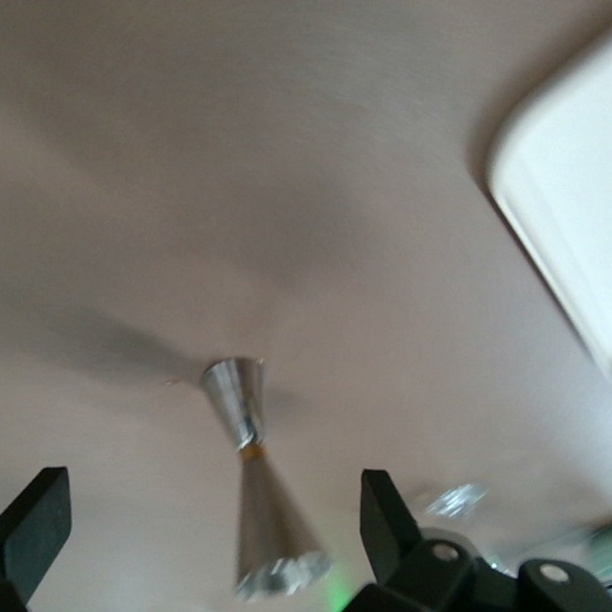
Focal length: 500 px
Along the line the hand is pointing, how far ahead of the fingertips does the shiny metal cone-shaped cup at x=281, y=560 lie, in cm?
4.6
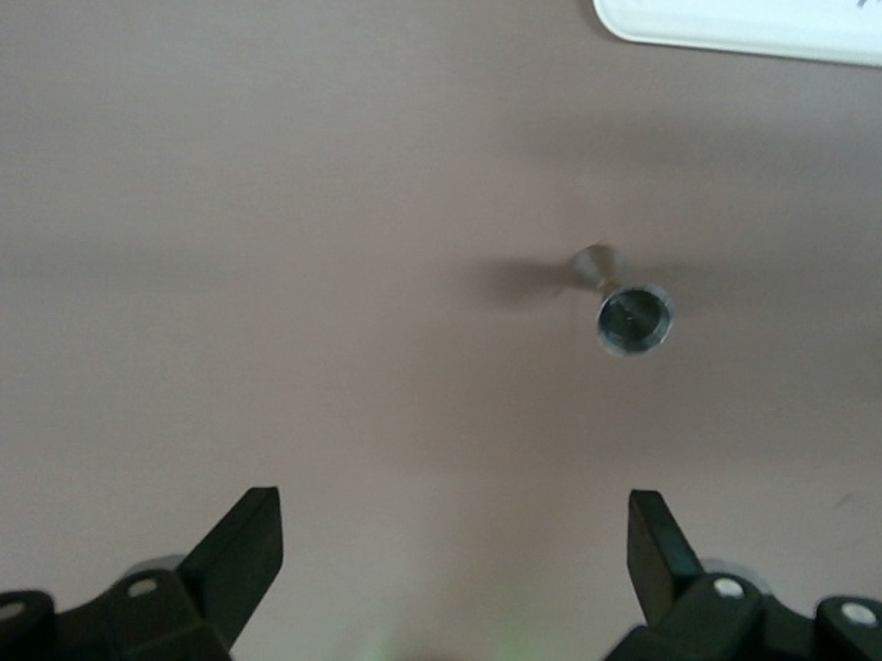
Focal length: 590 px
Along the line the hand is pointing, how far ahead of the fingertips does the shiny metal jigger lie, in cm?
21.7
